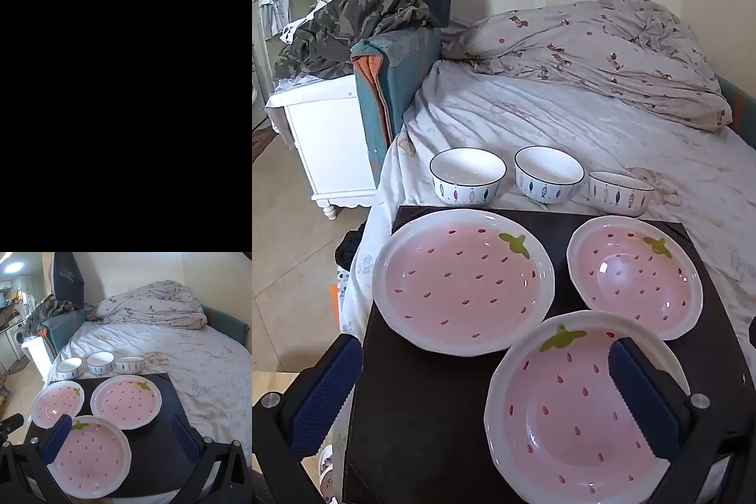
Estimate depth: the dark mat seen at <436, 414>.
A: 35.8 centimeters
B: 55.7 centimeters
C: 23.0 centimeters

C

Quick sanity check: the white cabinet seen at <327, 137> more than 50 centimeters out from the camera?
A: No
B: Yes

B

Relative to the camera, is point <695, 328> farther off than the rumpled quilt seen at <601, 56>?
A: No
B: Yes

A

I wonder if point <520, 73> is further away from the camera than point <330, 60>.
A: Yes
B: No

A

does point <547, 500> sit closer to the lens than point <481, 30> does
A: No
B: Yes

B

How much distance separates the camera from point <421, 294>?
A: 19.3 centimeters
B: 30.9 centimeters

B

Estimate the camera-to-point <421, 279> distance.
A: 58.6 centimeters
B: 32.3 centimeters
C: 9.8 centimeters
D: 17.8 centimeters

B

